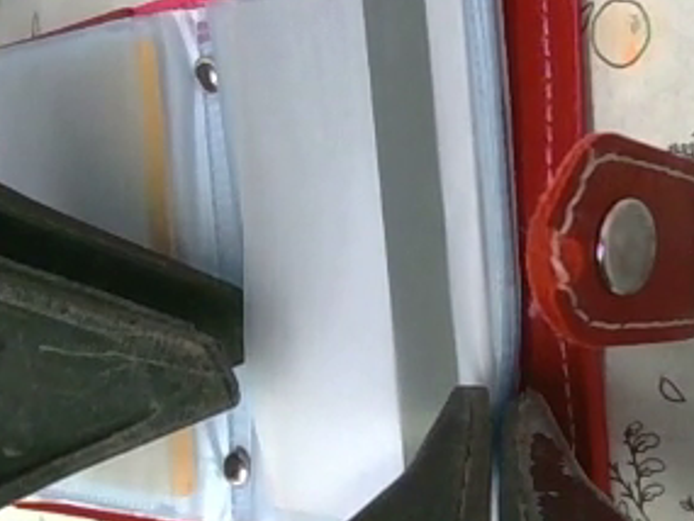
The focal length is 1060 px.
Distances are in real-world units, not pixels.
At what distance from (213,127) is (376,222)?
4.6 centimetres

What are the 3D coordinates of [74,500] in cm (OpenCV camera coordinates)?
(-5.6, 5.0, 23.0)

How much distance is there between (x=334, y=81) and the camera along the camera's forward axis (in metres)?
0.168

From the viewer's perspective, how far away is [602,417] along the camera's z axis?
144mm

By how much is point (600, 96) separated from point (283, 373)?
73 mm

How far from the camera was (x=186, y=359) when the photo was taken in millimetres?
167

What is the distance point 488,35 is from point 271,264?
5.9 cm

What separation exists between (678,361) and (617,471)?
1.9cm

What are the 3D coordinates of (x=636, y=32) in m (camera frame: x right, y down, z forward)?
(0.039, -0.030, 0.138)

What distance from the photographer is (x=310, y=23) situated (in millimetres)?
171

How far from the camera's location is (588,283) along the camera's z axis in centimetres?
11.4

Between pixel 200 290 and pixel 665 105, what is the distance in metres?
0.090

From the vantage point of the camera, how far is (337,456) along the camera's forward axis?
0.173 m

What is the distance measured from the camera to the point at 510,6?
147mm

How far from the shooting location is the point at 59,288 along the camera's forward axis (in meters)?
0.167

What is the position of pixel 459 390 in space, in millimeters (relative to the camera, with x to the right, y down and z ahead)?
(16, 18, 144)

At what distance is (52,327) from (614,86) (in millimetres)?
91

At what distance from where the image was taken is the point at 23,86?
24.3 centimetres
